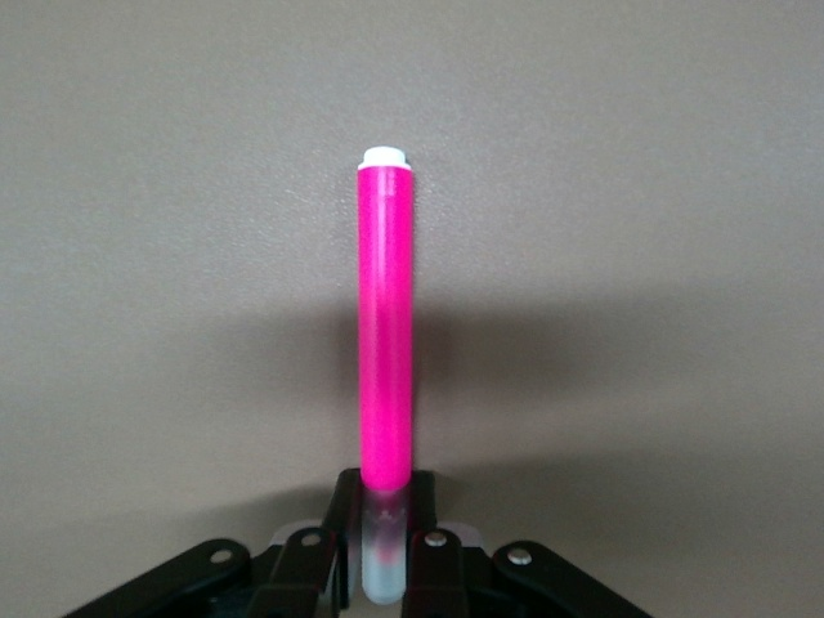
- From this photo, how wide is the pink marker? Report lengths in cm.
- 1.4 cm.
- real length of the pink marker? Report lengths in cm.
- 9.4 cm.
